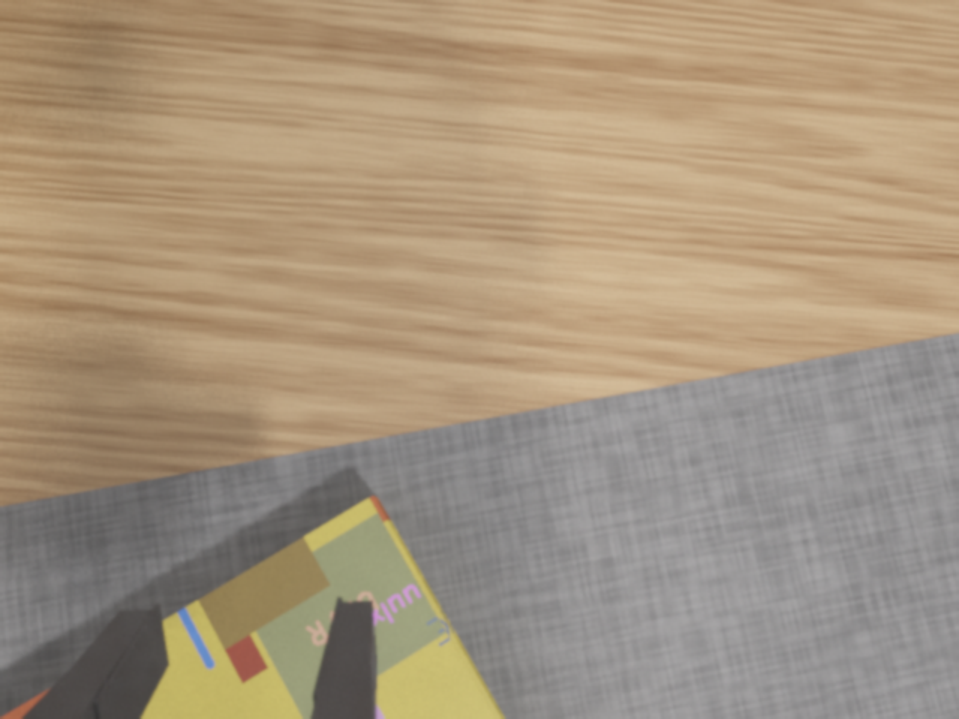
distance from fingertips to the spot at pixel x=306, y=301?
11 centimeters.
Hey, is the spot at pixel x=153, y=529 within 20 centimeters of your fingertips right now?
yes
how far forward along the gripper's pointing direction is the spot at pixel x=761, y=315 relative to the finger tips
The spot at pixel x=761, y=315 is 11 centimeters ahead.
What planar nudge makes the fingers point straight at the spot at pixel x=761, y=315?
Move 11 centimeters to the right and 2 centimeters up.
